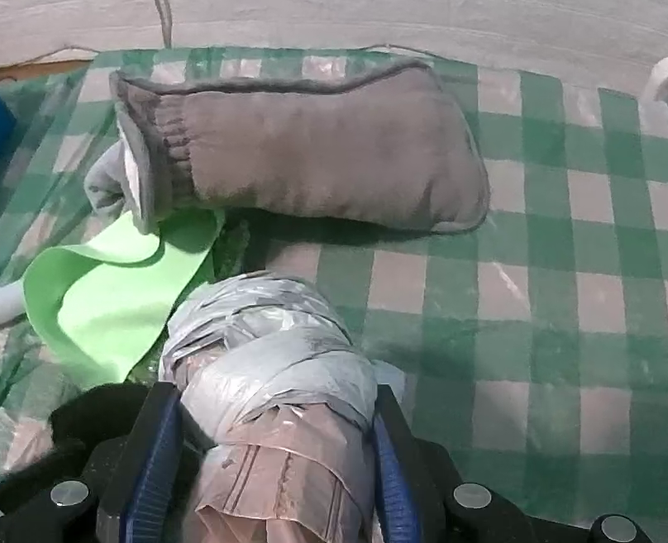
- distance from camera to pixel (276, 371): 10.8 cm
- front-most of pixel (281, 158), pixel (241, 305): pixel (241, 305)
- camera-nearest of pixel (426, 295) and pixel (221, 474): pixel (221, 474)
- further back: pixel (522, 400) or pixel (439, 251): pixel (439, 251)
- estimated 3D distance, pixel (221, 474) to pixel (426, 295): 19.9 cm
